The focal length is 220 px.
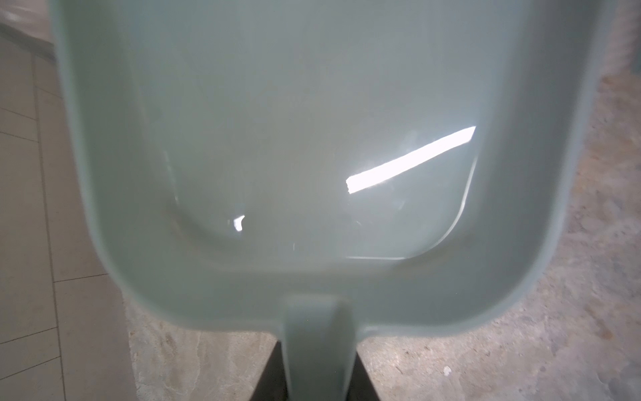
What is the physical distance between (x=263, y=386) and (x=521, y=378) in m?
0.277

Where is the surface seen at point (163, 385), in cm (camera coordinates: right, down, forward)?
(-20.2, 22.2, 30.6)

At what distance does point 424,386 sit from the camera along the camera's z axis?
0.757 feet

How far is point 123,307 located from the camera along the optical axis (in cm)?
33.9

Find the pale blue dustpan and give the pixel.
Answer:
(277, 139)

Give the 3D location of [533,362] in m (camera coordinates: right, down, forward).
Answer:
(0.211, 0.133, 0.211)

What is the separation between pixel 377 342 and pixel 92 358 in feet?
1.343

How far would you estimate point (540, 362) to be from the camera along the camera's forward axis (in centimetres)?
21.0

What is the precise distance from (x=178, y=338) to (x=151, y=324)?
0.050 metres

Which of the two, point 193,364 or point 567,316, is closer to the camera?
point 567,316

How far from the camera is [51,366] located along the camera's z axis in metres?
0.291

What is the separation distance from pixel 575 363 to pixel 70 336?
0.593 meters

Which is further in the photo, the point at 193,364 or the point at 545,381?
the point at 193,364

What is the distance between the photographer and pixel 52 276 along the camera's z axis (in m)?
0.315

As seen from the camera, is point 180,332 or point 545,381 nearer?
point 545,381

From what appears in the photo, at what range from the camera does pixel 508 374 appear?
215mm

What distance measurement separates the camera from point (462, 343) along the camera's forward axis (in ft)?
0.741

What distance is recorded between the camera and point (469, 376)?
22.2 cm
